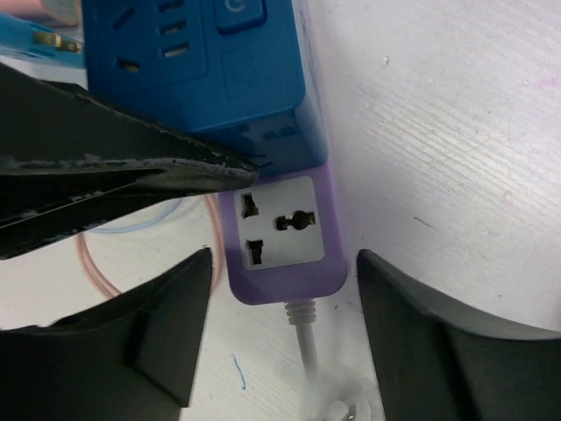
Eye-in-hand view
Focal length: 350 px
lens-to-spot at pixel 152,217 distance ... 220 mm
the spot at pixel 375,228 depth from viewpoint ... 183 mm
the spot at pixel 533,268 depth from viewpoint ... 164 mm
